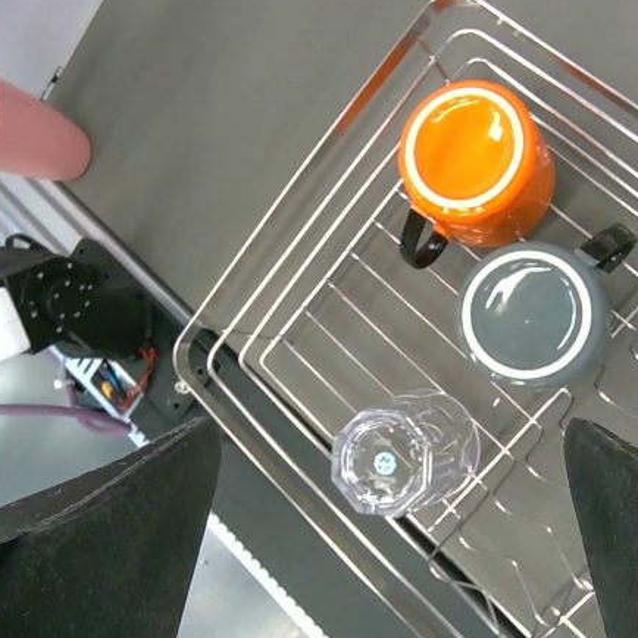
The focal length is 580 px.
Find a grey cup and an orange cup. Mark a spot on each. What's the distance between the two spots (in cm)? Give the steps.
Grey cup: at (534, 310), depth ≈ 31.8 cm
Orange cup: at (475, 162), depth ≈ 33.3 cm
Offset across the image ≈ 9.2 cm
Depth offset = 33.3 − 31.8 = 1.5 cm
Distance = √(offset across the image² + depth offset²) = √(9.2² + 1.5²) = 9.3 cm
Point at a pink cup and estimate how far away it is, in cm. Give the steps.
Location: (2, 130)
Opposite edges: (2, 169), (21, 91)
Span in the image = √((21 − 2)² + (169 − 91)²) = 80 px
Actual span ≈ 7.0 cm
Depth = focal length × actual span / span in the image = 580 × 7.0 / 80 = 50.8 cm
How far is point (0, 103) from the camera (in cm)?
46.5
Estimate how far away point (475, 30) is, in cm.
43.8
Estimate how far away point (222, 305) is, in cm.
51.4
